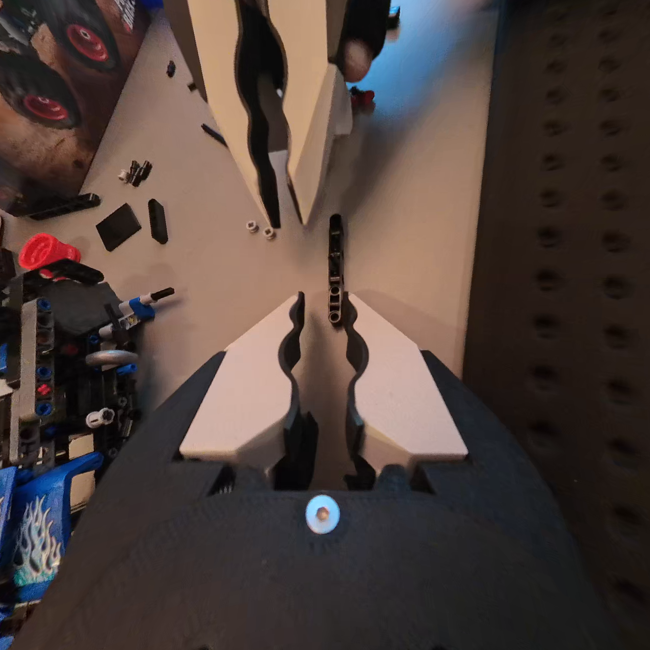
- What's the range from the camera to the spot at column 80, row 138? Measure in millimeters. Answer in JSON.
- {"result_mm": 248}
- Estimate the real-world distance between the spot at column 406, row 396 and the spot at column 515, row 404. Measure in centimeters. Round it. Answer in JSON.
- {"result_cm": 6}
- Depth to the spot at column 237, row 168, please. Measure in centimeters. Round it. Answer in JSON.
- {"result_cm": 21}
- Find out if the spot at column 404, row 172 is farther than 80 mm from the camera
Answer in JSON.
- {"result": true}
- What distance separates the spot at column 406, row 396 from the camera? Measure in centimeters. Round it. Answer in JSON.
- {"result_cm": 8}
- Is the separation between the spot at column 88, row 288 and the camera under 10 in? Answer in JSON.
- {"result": true}
